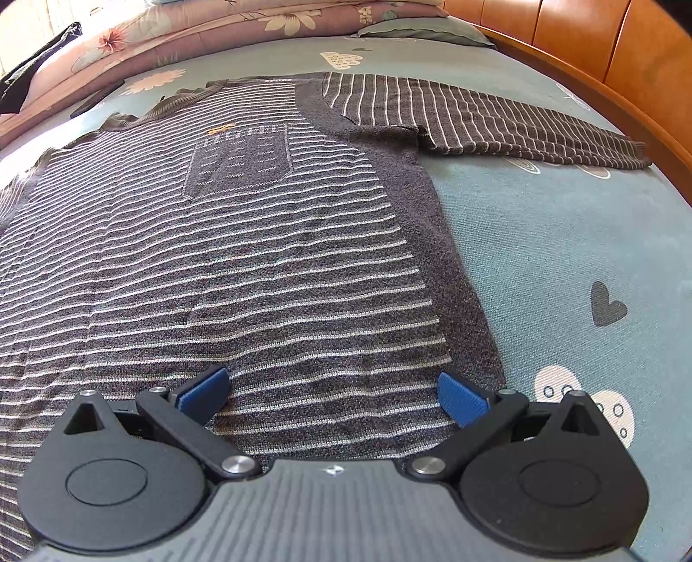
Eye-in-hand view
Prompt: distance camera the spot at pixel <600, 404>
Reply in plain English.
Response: From the lens, the spot at pixel <600, 404> is about 132 mm away.

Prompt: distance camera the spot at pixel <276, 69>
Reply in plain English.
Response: From the lens, the spot at pixel <276, 69> is about 424 mm away.

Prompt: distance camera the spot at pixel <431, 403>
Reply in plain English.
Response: From the lens, the spot at pixel <431, 403> is about 139 mm away.

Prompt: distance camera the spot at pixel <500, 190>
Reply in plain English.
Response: From the lens, the spot at pixel <500, 190> is about 230 mm away.

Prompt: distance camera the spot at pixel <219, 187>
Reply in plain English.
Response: From the lens, the spot at pixel <219, 187> is about 229 mm away.

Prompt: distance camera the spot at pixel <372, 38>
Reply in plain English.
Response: From the lens, the spot at pixel <372, 38> is about 607 mm away.

